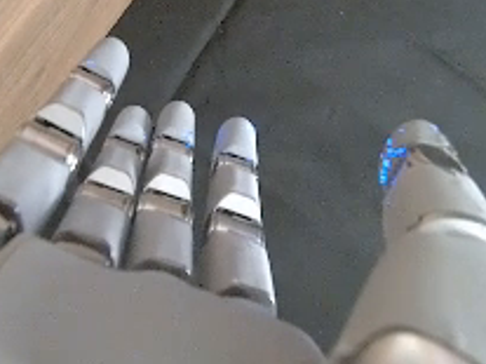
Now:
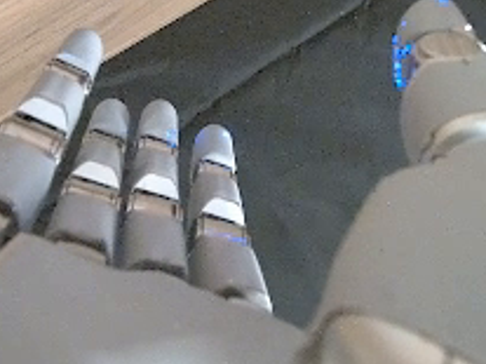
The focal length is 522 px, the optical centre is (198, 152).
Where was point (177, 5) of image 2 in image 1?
[93, 34]
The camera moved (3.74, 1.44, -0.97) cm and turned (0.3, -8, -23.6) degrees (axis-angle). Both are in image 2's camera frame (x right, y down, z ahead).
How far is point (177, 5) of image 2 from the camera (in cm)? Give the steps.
Match in image 1: (93, 34)
Lens distortion: small, but non-square pixels can throw off triangulation
Estimated depth ≈ 49.6 cm
